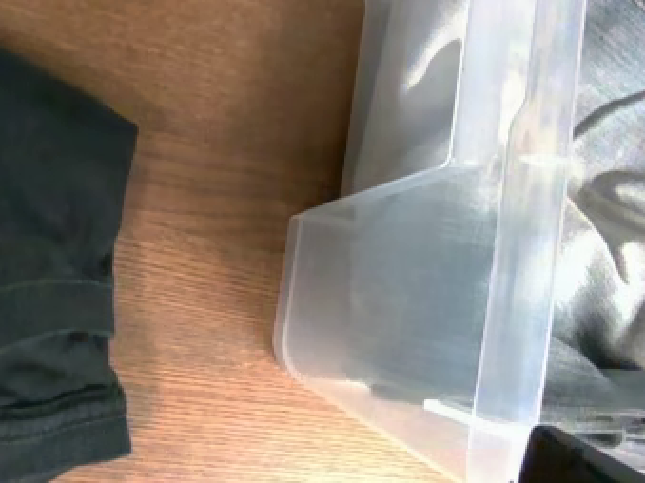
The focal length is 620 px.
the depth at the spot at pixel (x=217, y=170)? The estimated depth of the spot at pixel (x=217, y=170) from the camera is 248mm.
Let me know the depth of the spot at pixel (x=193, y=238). From the viewpoint of this photo, the spot at pixel (x=193, y=238) is 243mm away.
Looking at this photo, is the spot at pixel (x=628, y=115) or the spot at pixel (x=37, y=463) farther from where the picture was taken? Of the pair the spot at pixel (x=628, y=115) and the spot at pixel (x=37, y=463), the one farther out is the spot at pixel (x=628, y=115).
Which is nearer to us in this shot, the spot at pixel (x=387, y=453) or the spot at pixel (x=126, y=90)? Between the spot at pixel (x=387, y=453) and the spot at pixel (x=126, y=90), the lens is nearest to the spot at pixel (x=126, y=90).
